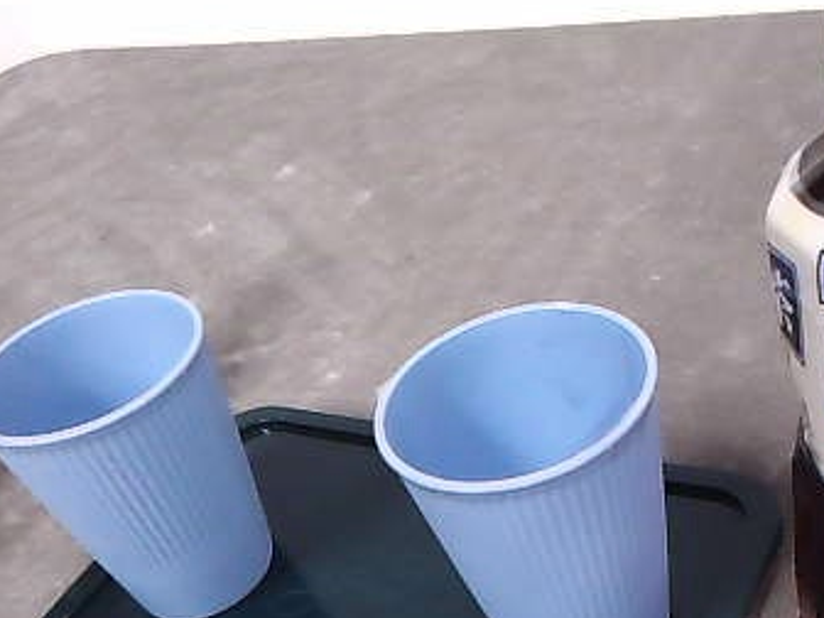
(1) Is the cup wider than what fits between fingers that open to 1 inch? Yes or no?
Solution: yes
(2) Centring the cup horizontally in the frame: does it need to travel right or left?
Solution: right
